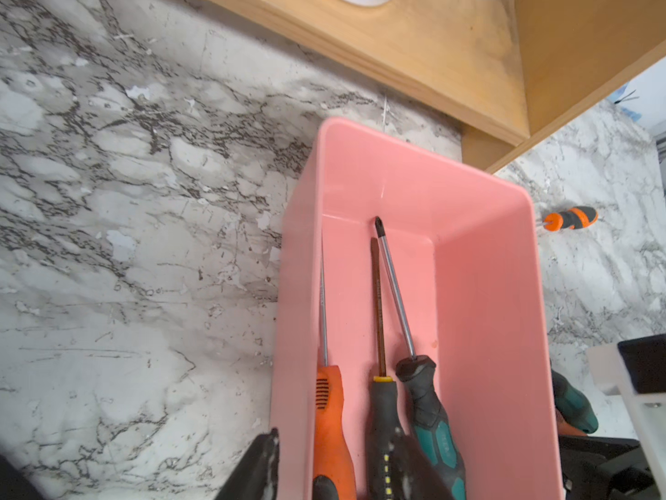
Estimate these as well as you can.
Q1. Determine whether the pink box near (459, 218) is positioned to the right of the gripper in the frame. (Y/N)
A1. Y

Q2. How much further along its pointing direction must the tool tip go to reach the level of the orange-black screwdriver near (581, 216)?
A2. approx. 0.284 m

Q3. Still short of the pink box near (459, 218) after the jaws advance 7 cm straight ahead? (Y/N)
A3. Y

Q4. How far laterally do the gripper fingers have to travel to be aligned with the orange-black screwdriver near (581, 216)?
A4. right 0.289 m

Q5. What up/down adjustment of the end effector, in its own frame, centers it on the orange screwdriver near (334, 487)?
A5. down 0.084 m

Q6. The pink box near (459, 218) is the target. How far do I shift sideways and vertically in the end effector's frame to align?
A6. right 0.092 m; up 0.020 m

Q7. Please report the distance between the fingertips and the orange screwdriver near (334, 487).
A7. approx. 0.092 m

